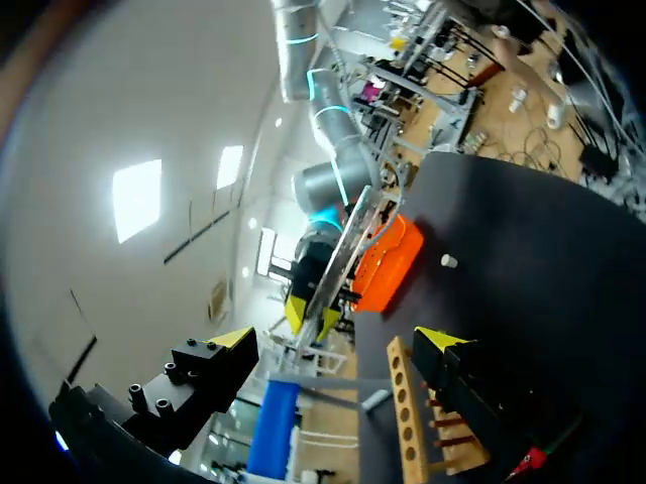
**Assess if the spot at pixel x=204, y=123 is at a larger distance from the camera than the rack near x=408, y=425.
[A] No [B] Yes**
[B] Yes

**Depth-wise, the spot at pixel x=282, y=255 or the spot at pixel x=385, y=89: which comes first?
[A] the spot at pixel x=385, y=89 [B] the spot at pixel x=282, y=255**
[A] the spot at pixel x=385, y=89

**Please identify which of the spot at pixel x=230, y=159 and the spot at pixel x=182, y=228 is nearest the camera.
[A] the spot at pixel x=182, y=228 [B] the spot at pixel x=230, y=159**
[A] the spot at pixel x=182, y=228

**How much is the distance from the spot at pixel x=230, y=159 to the rack near x=408, y=425?
[A] 2.13 m [B] 3.43 m [C] 5.55 m**
[B] 3.43 m

**Give me the range from the camera to the spot at pixel x=409, y=167.
[A] 2.12 m [B] 4.23 m**
[A] 2.12 m

